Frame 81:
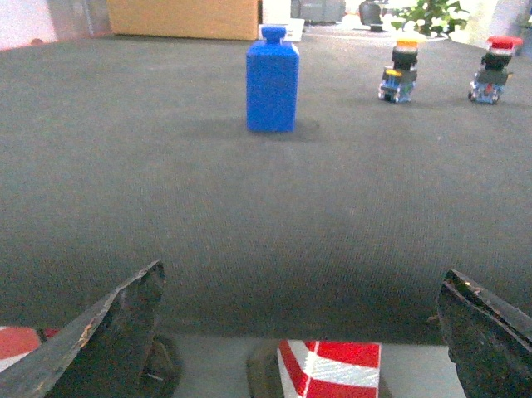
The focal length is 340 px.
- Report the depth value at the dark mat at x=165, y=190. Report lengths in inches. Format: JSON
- {"answer_in": 9.7}
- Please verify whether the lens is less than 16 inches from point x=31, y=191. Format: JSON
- {"answer": true}
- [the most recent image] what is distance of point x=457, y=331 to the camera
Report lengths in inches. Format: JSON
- {"answer_in": 3.5}
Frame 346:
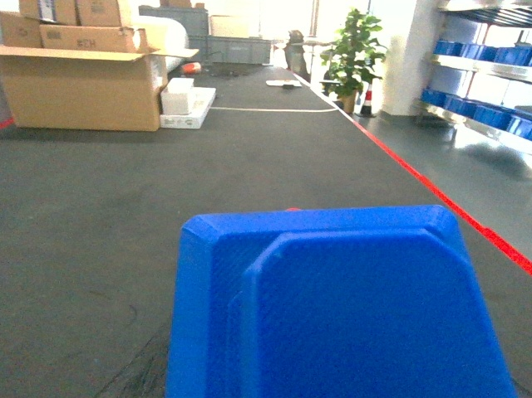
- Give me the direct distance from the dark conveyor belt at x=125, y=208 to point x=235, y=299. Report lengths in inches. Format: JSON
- {"answer_in": 26.9}
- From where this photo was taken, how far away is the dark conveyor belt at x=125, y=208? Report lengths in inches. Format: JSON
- {"answer_in": 27.4}
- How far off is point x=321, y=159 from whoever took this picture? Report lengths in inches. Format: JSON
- {"answer_in": 39.7}
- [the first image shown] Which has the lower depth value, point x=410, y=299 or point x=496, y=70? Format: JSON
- {"answer": "point x=410, y=299"}
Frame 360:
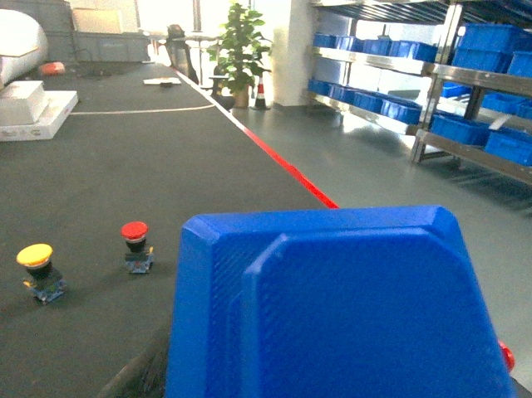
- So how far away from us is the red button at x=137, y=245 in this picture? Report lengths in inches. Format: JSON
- {"answer_in": 19.6}
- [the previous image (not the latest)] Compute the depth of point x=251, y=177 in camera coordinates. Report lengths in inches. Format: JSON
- {"answer_in": 34.4}
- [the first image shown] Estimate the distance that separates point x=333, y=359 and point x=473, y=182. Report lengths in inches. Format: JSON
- {"answer_in": 19.8}
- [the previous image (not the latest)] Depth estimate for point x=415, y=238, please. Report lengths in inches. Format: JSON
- {"answer_in": 3.0}
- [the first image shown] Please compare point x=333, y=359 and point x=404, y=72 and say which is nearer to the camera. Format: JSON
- {"answer": "point x=404, y=72"}
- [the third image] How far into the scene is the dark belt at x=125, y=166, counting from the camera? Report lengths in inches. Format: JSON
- {"answer_in": 35.3}
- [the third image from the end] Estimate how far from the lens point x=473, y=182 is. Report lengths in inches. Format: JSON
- {"answer_in": 10.7}
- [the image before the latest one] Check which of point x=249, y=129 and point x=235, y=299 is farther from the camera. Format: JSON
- {"answer": "point x=249, y=129"}
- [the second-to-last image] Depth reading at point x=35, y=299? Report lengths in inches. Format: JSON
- {"answer_in": 18.2}
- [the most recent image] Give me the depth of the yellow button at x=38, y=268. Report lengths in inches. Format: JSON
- {"answer_in": 17.0}
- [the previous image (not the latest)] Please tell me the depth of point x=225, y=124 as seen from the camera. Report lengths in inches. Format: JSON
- {"answer_in": 50.1}
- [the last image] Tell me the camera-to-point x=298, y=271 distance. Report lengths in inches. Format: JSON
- {"answer_in": 2.4}
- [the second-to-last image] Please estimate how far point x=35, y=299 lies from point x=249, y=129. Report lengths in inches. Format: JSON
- {"answer_in": 35.8}
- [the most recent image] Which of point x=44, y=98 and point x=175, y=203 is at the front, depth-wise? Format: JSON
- {"answer": "point x=175, y=203"}
